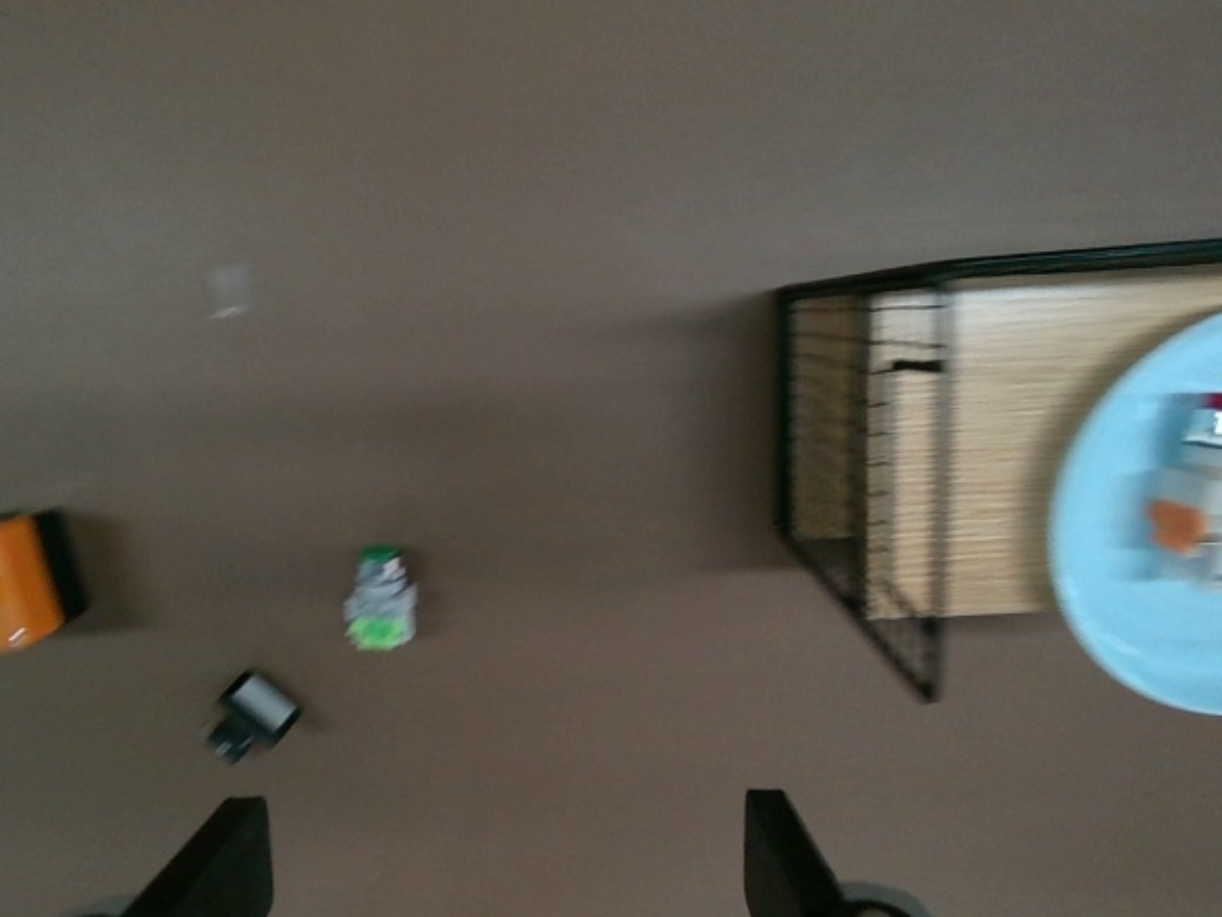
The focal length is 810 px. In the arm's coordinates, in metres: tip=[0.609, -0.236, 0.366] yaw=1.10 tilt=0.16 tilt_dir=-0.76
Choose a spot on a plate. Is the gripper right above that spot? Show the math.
Plate: pixel (1150, 624)
Where the gripper would land: (573, 465)
Error right in the image ≈ 0.270 m
Error up in the image ≈ -0.045 m
Image right, in the arm's axes = (cos(yaw), sin(yaw)) = (cos(1.10), sin(1.10)) = (0.454, 0.891)
Image up, in the arm's axes = (-sin(yaw), cos(yaw)) = (-0.891, 0.454)
Move = error right × image right + error up × image up = 0.270 × (0.454, 0.891) + (-0.045) × (-0.891, 0.454) = (0.163, 0.220) m
Target = tip + move = (0.609, -0.236) + (0.163, 0.220) = (0.772, -0.016) m
Length of the move = √(0.163² + 0.220²) = 0.274 m
Lined up (within 0.02 m)? 0.274 ≥ 0.02, so no
